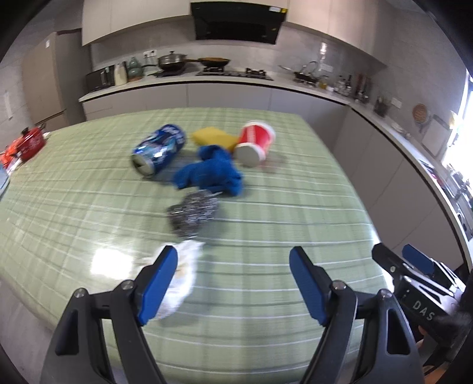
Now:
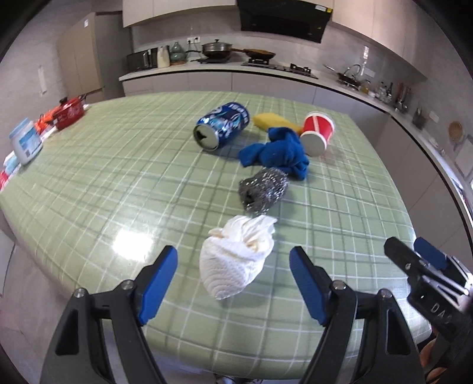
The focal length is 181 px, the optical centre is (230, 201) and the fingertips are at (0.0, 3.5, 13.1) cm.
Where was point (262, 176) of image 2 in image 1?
[187, 201]
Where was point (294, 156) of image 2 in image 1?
[221, 174]
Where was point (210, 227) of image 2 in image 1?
[147, 254]
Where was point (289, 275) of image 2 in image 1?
[221, 293]
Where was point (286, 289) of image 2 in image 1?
[219, 308]
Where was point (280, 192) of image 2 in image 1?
[206, 215]
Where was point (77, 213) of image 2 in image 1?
[43, 249]
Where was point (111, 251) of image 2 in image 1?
[72, 283]
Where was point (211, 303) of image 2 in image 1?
[151, 323]
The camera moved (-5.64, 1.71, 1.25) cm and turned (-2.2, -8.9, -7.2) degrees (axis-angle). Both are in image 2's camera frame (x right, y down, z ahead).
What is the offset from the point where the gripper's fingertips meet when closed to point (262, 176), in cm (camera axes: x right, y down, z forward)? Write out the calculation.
Same point in image 1: (187, 201)
Lens distortion: small
Corrected for the turn = (187, 201) rotated by (2.2, 8.9, 7.2) degrees = (217, 191)
Disparity in x = 217 − 262 = -45 px
Pixels from centre = 217 − 230 = -13 px
Depth = (focal length × move right − pixels from centre × move ahead) ÷ disparity = (181 × (-5.64) − (-13) × 1.25) ÷ (-45) = (-1020.84 − (-16.25)) ÷ (-45) = -1004.59 ÷ (-45) = 22.3 cm
Right of the camera ≈ 4.0 cm
Down from the camera ≈ -3.2 cm
From the fingertips = (right, down, depth) − fingertips = (4.0, -3.2, 22.3) − (0.0, 3.5, 13.1) = (4.0, -6.7, 9.2) cm
Between the fingers? no
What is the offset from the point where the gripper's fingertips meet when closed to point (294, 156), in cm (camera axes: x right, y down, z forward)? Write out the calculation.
Same point in image 1: (221, 174)
Lens distortion: too large to triangulate
Depth by eye ≈ 25.1 cm
Right of the camera ≈ 9.4 cm
Down from the camera ≈ -6.7 cm
From the fingertips = (right, down, depth) − fingertips = (9.4, -6.7, 25.1) − (0.0, 3.5, 13.1) = (9.4, -10.2, 12.0) cm
Between the fingers? no
